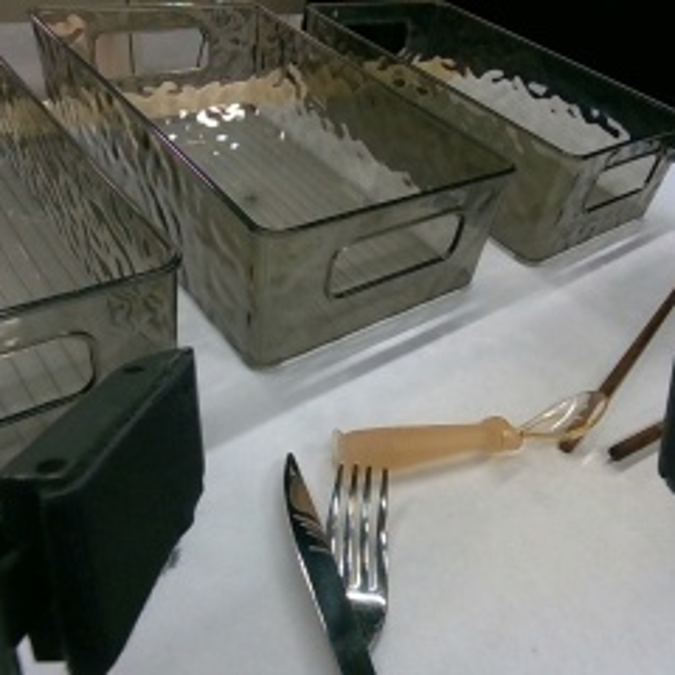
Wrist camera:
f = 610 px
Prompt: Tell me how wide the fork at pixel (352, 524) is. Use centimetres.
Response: 1.9 centimetres.

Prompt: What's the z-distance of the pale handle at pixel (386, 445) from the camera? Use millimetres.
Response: 248 millimetres.

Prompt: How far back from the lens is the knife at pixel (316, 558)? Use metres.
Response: 0.209 metres.

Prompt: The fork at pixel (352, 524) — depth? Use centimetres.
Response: 23.0 centimetres.

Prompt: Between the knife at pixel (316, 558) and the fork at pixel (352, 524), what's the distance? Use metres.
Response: 0.024 metres.

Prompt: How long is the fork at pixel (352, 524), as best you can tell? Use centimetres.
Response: 5.7 centimetres.

